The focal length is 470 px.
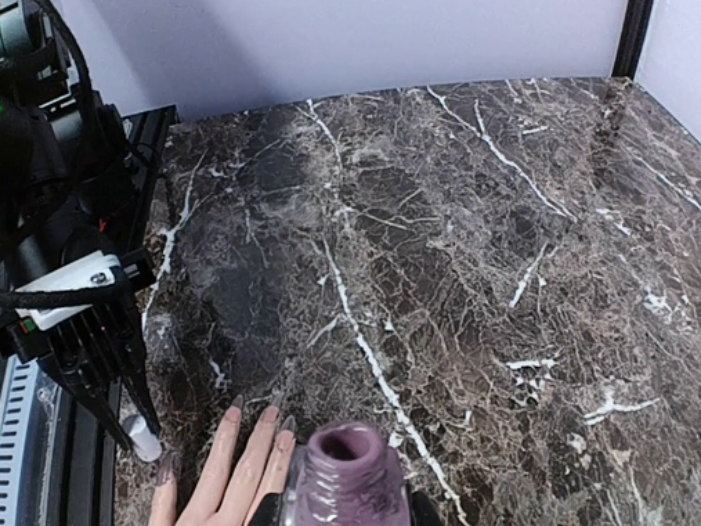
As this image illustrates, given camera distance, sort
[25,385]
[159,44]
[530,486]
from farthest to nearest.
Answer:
[159,44]
[25,385]
[530,486]

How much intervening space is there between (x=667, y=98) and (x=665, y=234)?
34.1cm

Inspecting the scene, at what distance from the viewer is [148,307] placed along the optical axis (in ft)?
1.277

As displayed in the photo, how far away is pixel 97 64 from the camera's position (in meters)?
0.555

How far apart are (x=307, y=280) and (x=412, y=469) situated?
18.2 centimetres

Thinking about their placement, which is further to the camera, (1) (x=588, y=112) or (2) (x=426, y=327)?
(1) (x=588, y=112)

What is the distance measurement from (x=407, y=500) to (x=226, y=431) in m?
0.240

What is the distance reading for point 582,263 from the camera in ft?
1.296

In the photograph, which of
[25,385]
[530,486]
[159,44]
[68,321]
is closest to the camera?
[68,321]

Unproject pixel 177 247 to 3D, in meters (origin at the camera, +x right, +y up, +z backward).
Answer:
(-0.167, 0.016, -0.438)

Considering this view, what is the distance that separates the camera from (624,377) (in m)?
0.319

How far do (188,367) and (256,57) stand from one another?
17.42 inches

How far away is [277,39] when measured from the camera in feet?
1.929

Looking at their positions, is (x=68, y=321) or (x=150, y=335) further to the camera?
(x=150, y=335)

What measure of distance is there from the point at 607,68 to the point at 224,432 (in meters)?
0.797

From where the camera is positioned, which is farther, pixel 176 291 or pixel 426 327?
pixel 176 291

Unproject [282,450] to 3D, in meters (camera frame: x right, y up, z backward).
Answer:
(-0.041, -0.115, -0.273)

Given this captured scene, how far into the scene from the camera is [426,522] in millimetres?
74

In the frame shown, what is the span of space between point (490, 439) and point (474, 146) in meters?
0.335

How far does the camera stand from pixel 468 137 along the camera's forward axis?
528mm

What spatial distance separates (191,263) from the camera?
0.422 metres

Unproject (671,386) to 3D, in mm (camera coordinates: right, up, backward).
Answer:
(255, -96, -308)

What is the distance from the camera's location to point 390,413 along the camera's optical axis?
31.9cm
